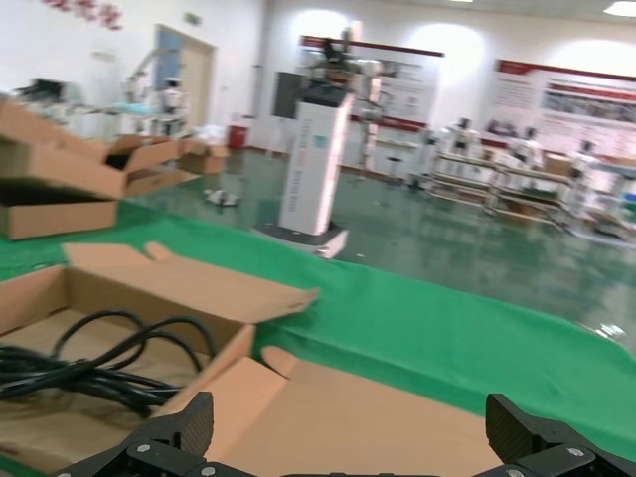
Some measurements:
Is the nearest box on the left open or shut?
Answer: The nearest box on the left is open.
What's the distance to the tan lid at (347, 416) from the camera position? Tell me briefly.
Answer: It's roughly 1.2 feet from the lens.
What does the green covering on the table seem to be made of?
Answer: Fabric
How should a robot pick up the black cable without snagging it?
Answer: Grip the bundle and lift slowly
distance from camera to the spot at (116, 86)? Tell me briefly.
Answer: Estimated at 16.5 feet.
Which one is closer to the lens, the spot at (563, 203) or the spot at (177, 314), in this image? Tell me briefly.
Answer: The spot at (177, 314) is nearer.
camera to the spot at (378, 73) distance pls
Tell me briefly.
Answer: 8.5 feet or so.
